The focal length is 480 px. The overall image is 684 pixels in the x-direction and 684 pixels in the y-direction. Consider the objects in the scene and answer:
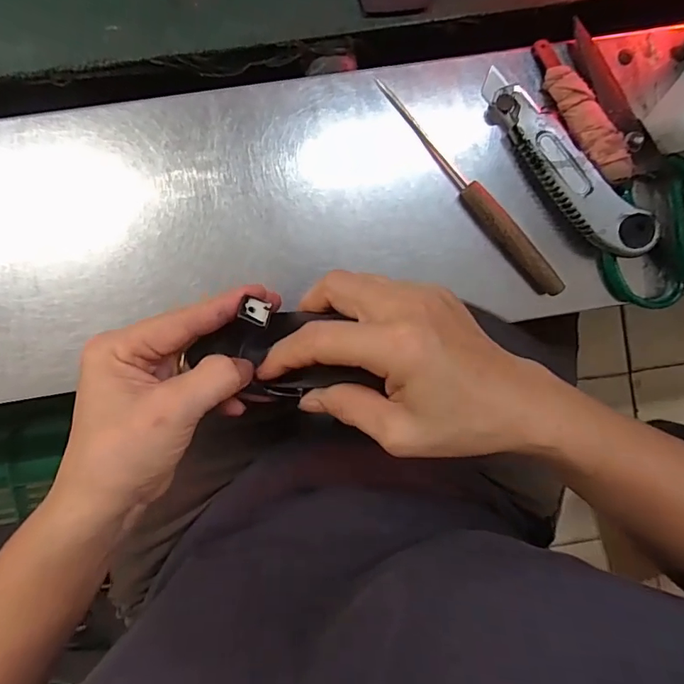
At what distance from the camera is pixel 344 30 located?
347 millimetres

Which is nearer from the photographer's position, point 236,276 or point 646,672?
point 646,672

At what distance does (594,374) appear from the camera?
1.322m

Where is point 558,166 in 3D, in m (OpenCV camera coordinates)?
(0.149, -0.122, 0.331)

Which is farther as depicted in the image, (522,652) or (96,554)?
(96,554)

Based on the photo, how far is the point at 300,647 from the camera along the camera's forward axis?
19.2 centimetres

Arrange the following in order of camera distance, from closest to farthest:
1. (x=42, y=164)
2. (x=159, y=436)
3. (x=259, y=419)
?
1. (x=159, y=436)
2. (x=42, y=164)
3. (x=259, y=419)

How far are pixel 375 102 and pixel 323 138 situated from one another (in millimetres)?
45

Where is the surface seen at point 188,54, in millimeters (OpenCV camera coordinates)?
(-116, -216, 346)

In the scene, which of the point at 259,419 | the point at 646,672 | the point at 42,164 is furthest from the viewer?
the point at 259,419

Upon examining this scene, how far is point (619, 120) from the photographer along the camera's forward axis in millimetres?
344

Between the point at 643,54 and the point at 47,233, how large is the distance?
1.487 ft

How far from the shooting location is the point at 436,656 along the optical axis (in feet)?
0.621

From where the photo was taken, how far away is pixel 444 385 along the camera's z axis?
0.221 metres

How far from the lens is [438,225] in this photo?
351mm

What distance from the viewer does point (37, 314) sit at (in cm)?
33.3

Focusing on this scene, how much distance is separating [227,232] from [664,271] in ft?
1.079

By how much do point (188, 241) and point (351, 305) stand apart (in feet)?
0.514

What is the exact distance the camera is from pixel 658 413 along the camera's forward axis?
131.3 centimetres

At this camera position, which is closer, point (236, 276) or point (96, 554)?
point (96, 554)

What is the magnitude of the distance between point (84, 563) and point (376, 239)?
260 mm

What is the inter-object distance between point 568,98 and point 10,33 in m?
0.406

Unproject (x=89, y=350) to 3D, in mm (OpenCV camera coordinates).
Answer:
(-124, 4, 232)
